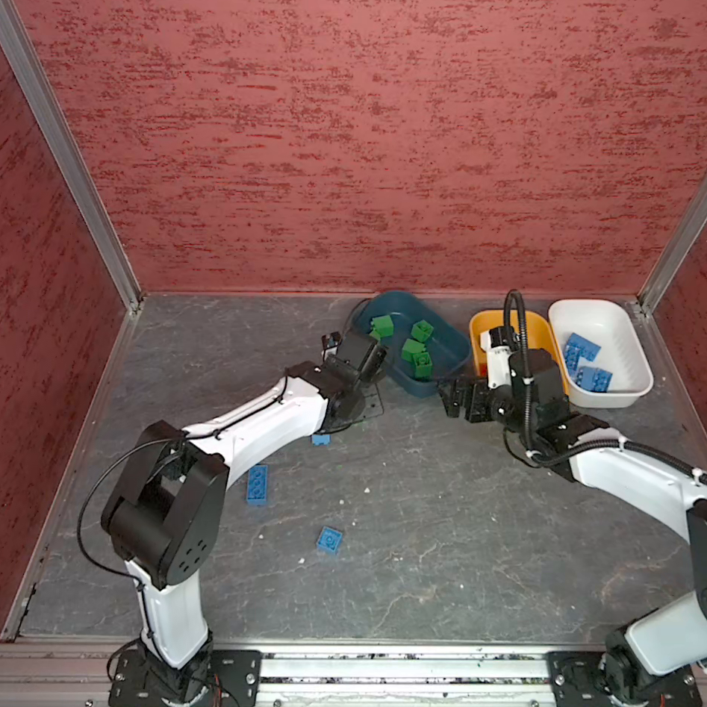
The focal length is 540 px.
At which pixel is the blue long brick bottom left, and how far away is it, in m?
(329, 539), 0.875 m
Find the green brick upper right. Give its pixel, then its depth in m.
(413, 350), 1.106 m
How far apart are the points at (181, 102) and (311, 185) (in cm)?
26.4
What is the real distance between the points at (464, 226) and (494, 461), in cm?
47.8
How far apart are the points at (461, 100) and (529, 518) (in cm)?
71.3
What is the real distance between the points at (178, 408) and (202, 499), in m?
0.62
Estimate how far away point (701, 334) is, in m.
1.08
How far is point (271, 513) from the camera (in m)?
0.92
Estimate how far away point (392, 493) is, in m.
0.94
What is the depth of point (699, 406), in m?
1.10
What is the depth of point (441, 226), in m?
1.12
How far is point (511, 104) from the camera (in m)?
0.92
